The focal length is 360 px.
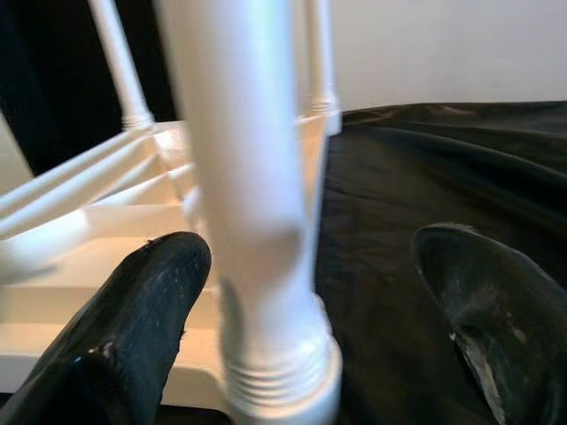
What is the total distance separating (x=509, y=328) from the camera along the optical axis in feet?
0.215

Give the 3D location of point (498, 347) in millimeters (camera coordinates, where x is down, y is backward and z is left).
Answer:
(27, -68, -41)

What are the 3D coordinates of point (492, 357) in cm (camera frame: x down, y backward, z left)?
(2.9, -7.0, -4.1)

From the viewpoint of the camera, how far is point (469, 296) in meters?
0.076

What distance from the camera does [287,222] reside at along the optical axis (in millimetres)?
106

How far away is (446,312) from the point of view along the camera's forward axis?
0.281ft

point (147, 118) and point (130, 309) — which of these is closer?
point (130, 309)

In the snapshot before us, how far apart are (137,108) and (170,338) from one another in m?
0.531

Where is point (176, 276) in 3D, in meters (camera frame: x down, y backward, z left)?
(0.015, -0.079, 0.024)

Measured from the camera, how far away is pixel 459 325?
0.077 m

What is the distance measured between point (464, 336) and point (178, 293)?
0.206ft

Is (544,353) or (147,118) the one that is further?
(147,118)

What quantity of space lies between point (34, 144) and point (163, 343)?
3.225 feet

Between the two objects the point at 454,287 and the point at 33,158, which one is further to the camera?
the point at 33,158

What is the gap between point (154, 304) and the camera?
68 mm

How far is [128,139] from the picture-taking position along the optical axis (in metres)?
0.530

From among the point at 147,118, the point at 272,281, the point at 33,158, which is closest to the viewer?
the point at 272,281

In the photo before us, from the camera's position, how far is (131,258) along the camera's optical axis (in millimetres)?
83

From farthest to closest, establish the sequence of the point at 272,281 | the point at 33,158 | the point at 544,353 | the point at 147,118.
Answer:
the point at 33,158 → the point at 147,118 → the point at 272,281 → the point at 544,353

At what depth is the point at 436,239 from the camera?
8.9 cm

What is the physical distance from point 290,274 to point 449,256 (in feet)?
0.156

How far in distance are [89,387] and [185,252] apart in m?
0.039
